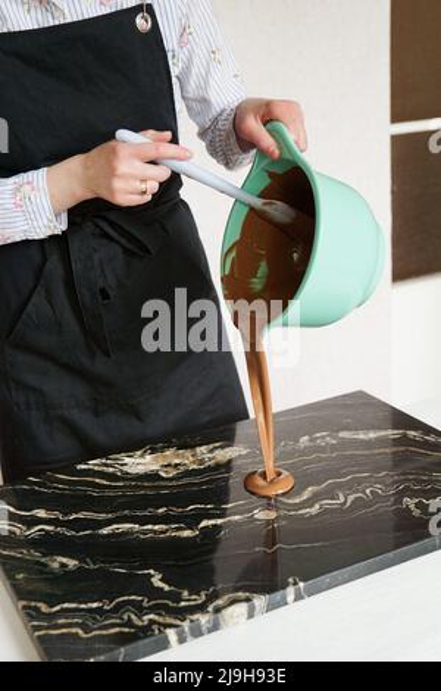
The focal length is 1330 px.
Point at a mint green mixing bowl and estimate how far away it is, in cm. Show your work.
Pixel: (332, 241)
Opposite edges: (268, 124), (352, 310)
Apparent size = √((352 − 268)² + (310 − 124)²) = 204 px
Real size ≈ 21.9 cm
Depth = focal length × real size / apparent size = 1330 × 21.9 / 204 = 142.8 cm
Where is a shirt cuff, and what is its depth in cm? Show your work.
Pixel: (38, 206)
Opposite edges: (27, 174), (49, 235)
Apparent size = √((49 − 27)² + (235 − 174)²) = 65 px
Real size ≈ 7.7 cm
Depth = focal length × real size / apparent size = 1330 × 7.7 / 65 = 157.6 cm
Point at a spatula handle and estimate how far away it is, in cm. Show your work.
Pixel: (196, 172)
Opposite edges: (118, 131), (260, 206)
Apparent size = √((260 − 118)² + (206 − 131)²) = 161 px
Real size ≈ 17.4 cm
Depth = focal length × real size / apparent size = 1330 × 17.4 / 161 = 143.7 cm
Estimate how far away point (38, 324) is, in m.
1.686
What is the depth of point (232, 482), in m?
1.554
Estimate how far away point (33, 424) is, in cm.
170.6
